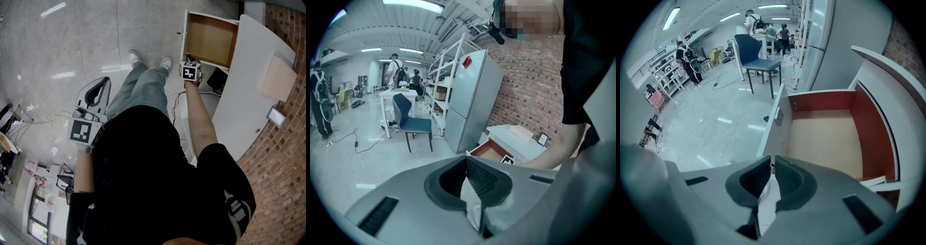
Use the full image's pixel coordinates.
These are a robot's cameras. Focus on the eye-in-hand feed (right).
How far into the scene is the spot at column 727, row 64, counting from the camera?
Answer:
219.5 centimetres
How far into the scene is the spot at column 739, row 84, counting from the camera?
Answer:
120.0 centimetres
How far into the scene is the blue chair at column 759, row 60, counting from the camera?
Answer:
79.9 centimetres
How far into the scene is the spot at column 733, row 80, counting from the camera?
Answer:
131.5 centimetres
